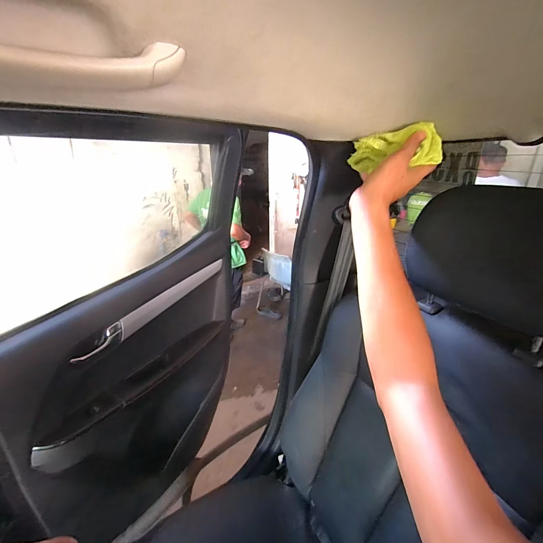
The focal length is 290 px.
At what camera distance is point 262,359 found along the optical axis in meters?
2.325

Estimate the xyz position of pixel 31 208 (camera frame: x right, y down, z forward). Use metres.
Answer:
(-1.464, -0.385, 1.750)

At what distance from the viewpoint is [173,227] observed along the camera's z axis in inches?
99.47

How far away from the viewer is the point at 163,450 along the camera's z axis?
2.842 ft

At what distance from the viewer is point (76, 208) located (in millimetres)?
2012

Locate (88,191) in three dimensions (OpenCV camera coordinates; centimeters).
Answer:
(-130.1, -57.2, 203.9)

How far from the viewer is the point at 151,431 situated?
32.95 inches

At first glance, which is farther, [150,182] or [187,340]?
[150,182]

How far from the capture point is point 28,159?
5.396ft

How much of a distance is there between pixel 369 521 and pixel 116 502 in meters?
0.646

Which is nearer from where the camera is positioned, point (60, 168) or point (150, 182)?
point (60, 168)

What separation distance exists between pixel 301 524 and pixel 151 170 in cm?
234.8

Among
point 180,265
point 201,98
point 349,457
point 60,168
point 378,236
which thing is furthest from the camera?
point 60,168

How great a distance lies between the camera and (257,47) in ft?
0.843

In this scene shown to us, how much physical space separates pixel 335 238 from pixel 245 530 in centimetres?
65.2

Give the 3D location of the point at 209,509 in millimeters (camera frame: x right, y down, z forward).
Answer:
(-143, 551, 664)

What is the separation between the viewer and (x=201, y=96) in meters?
0.309

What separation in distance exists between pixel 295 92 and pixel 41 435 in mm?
766

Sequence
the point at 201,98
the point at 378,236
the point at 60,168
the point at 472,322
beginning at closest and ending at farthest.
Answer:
the point at 201,98 < the point at 378,236 < the point at 472,322 < the point at 60,168

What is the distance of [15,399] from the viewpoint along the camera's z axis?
540mm

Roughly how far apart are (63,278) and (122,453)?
171.8 centimetres

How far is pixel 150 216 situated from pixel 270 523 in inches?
91.49

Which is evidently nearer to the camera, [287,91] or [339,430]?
[287,91]
